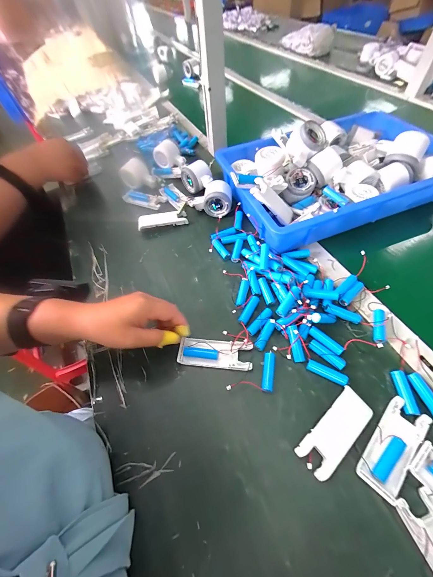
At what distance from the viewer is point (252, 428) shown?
0.300m

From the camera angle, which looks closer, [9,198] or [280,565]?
[280,565]

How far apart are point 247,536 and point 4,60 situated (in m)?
2.120

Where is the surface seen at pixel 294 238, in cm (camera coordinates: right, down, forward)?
(13.3, -8.5, 40.5)

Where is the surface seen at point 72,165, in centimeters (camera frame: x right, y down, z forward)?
(-33.2, -28.5, 55.3)

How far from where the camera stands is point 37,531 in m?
0.180

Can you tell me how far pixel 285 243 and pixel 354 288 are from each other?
0.430ft

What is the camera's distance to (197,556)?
0.785ft

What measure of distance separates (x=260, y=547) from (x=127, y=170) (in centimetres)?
69.9

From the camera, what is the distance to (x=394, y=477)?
0.256 meters

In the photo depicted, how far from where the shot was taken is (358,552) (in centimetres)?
23.2

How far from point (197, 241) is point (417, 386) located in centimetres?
40.6

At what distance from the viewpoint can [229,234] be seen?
471 millimetres

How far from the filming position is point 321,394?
12.22 inches

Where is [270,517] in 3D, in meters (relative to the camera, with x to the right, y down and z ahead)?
(0.057, 0.240, 0.251)

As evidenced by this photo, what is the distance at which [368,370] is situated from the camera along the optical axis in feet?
1.066

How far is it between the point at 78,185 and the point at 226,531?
0.754 metres

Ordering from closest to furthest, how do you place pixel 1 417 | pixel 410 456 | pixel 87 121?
pixel 1 417 < pixel 410 456 < pixel 87 121

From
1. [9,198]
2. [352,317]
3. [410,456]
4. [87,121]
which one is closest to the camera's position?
[410,456]

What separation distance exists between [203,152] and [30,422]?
69.4cm

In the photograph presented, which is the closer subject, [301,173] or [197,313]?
[197,313]

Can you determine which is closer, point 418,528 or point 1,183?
point 418,528

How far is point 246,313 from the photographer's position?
377mm
